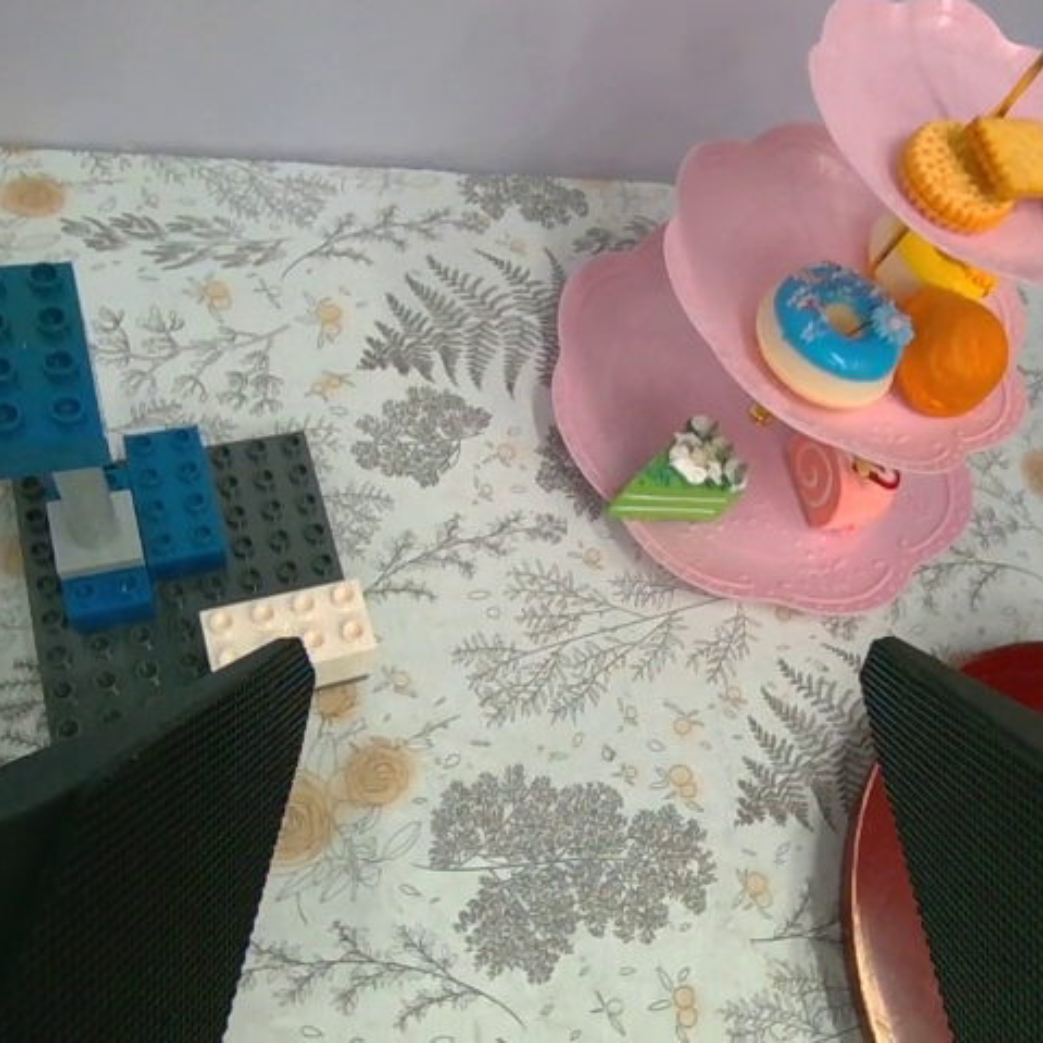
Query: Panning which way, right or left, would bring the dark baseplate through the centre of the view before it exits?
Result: left
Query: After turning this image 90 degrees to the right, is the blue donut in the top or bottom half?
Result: bottom
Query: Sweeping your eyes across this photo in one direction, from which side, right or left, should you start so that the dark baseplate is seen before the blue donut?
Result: left
